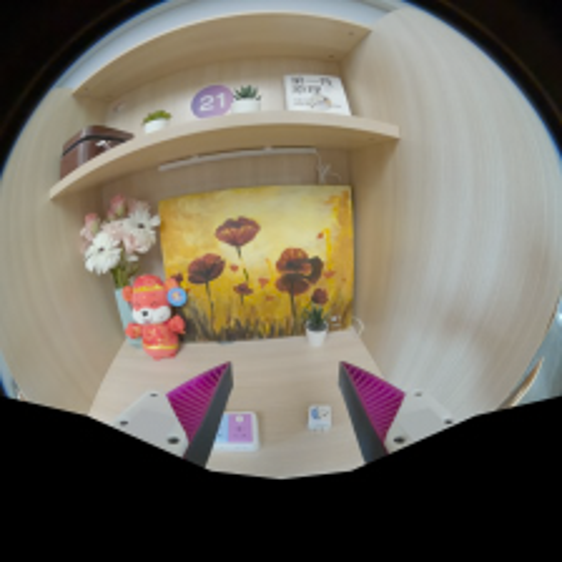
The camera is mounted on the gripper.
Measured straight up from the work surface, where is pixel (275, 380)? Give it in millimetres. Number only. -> 0
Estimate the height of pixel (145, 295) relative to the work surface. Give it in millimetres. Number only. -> 187
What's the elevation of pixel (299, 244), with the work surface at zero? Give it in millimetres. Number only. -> 252
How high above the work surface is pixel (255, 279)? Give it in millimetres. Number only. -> 174
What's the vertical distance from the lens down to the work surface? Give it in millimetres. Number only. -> 401
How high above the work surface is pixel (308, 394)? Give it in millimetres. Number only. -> 0
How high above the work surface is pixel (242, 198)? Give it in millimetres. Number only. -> 373
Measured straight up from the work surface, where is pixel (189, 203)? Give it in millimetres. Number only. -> 380
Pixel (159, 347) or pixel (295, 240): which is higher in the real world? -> pixel (295, 240)
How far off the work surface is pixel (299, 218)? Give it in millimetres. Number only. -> 316
